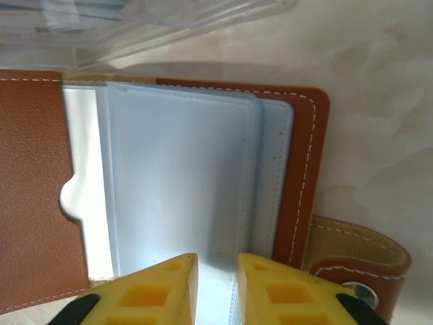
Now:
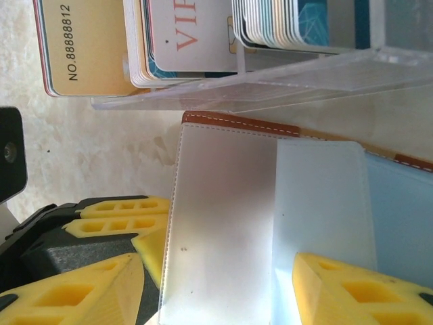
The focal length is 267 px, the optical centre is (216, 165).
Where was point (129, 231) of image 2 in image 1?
out of view
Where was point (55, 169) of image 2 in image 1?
out of view
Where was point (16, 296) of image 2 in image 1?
on the gripper
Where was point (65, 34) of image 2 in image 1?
out of view
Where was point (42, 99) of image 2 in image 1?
out of view
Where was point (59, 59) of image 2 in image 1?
out of view
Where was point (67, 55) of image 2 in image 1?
out of view
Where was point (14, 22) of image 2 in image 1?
out of view
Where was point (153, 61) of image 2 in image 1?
out of view
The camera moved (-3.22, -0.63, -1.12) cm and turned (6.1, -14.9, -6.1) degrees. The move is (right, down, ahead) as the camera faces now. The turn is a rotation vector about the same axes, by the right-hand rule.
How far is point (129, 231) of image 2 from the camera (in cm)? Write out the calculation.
Same point in image 1: out of view, so can't triangulate
Estimated depth ~ 11.9 cm
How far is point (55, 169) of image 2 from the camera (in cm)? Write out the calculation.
Same point in image 1: out of view, so can't triangulate
Estimated depth ~ 32.2 cm
